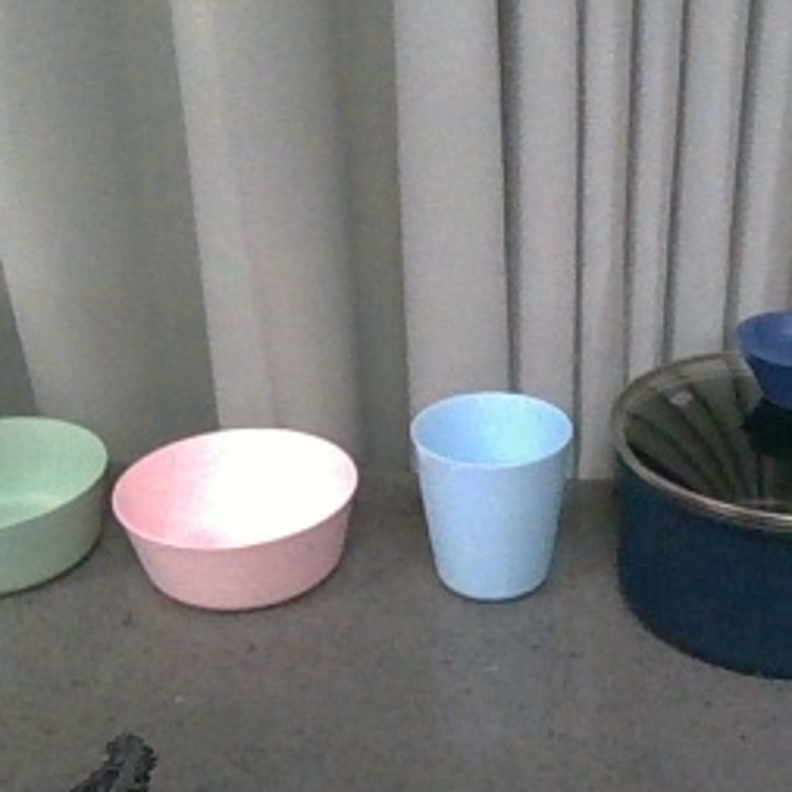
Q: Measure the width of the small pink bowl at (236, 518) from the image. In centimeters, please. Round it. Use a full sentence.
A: For the small pink bowl at (236, 518), the width is 11 cm.
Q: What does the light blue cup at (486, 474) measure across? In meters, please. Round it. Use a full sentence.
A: The breadth of the light blue cup at (486, 474) is about 0.06 m.
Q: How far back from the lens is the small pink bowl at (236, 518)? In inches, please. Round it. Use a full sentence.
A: From where the picture was taken, the small pink bowl at (236, 518) is about 26 in away.
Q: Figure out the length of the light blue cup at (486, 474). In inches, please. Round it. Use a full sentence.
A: In the real world, the longest dimension of the light blue cup at (486, 474) is about 4 in.
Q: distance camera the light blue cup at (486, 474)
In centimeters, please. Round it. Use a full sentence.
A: From the lens, the light blue cup at (486, 474) is about 55 cm away.
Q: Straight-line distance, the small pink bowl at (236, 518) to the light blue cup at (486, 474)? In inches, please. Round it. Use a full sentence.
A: The distance from the small pink bowl at (236, 518) to the light blue cup at (486, 474) is 7 in.
